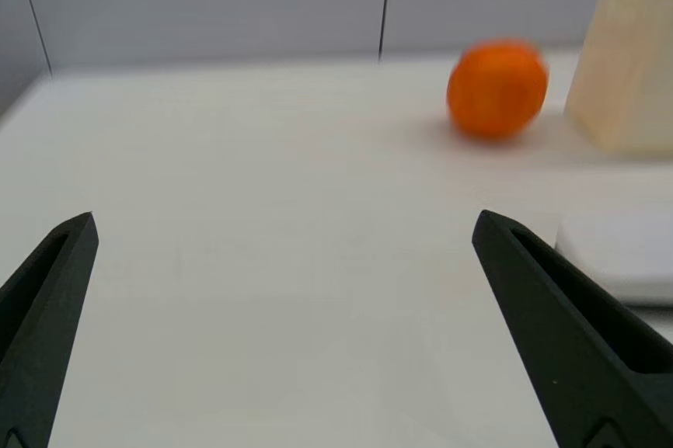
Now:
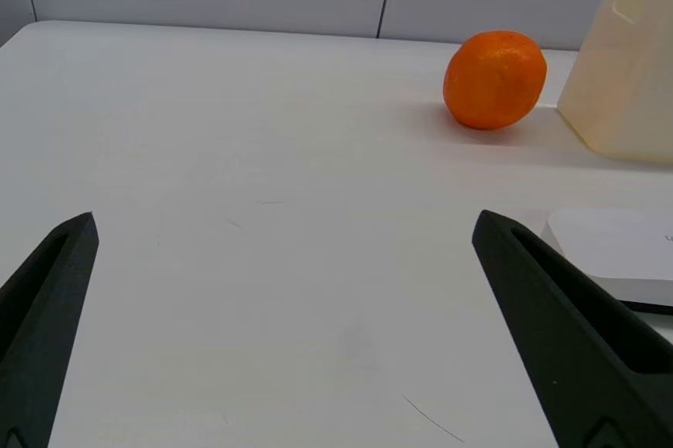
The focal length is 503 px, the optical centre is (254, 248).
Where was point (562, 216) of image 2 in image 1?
[572, 218]
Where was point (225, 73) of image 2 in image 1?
[232, 102]
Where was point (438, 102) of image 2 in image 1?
[443, 113]
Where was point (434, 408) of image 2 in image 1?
[454, 419]
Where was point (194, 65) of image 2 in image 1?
[202, 97]
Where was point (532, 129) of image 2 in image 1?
[540, 132]
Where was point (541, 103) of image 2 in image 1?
[547, 107]
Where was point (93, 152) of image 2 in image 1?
[110, 189]
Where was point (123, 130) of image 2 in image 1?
[137, 165]
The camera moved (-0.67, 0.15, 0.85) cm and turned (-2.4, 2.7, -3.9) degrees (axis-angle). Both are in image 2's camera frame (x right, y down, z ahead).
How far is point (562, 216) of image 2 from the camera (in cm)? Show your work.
Match in image 1: (572, 218)
Lens distortion: small
Corrected for the turn = (572, 218) rotated by (2.4, -2.7, 3.9) degrees = (542, 218)
Disparity in x = 542 - 562 = -20 px
Pixels from centre = 542 - 254 = 288 px
Depth = (focal length · move right - pixels from centre · move ahead) / disparity = (503 · (-0.67) - 288 · 0.85) / (-20) = (-337.01 - 244.8) / (-20) = -581.81 / (-20) = 29.1 cm
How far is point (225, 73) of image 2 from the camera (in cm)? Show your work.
Match in image 1: (232, 102)
Lens distortion: small
Corrected for the turn = (232, 102) rotated by (2.4, -2.7, 3.9) degrees = (219, 76)
Disparity in x = 219 - 225 = -6 px, too small to triangulate
Depth ≈ 49.0 cm
